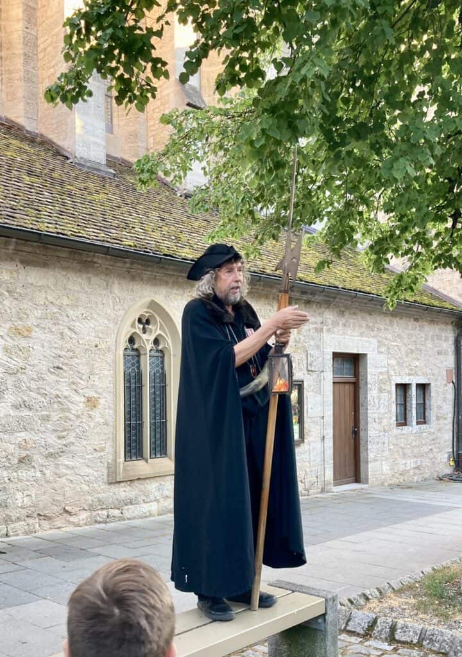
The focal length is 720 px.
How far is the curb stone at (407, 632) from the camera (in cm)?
468.0
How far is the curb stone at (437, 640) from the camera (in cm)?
453.5
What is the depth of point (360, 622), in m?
4.93
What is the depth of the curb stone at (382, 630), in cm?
479.3
